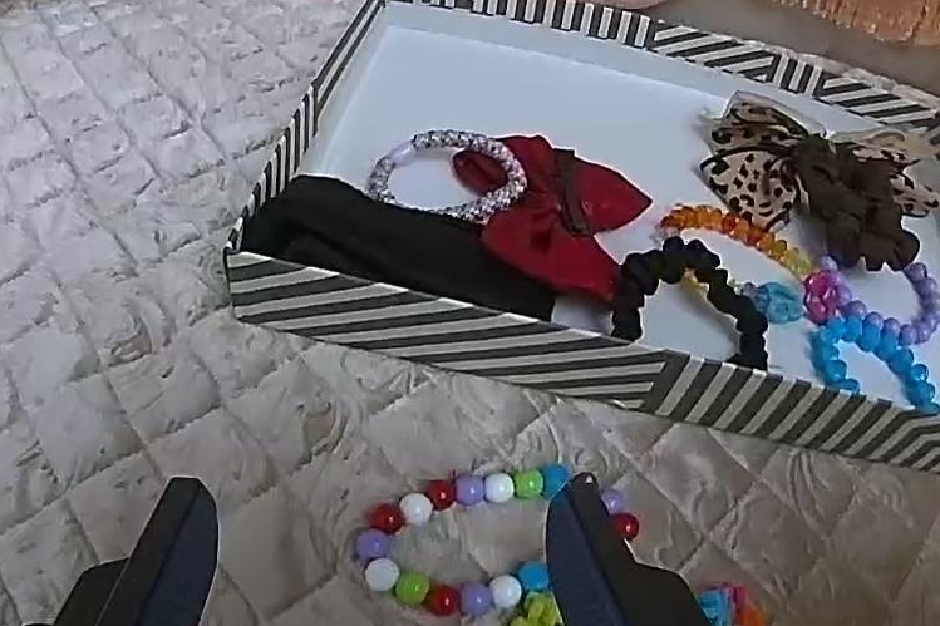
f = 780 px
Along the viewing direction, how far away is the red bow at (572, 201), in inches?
Somewhere near 11.2 in.
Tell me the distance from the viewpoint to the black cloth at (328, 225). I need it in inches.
9.9 in or so.
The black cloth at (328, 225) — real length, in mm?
About 85 mm, I think.
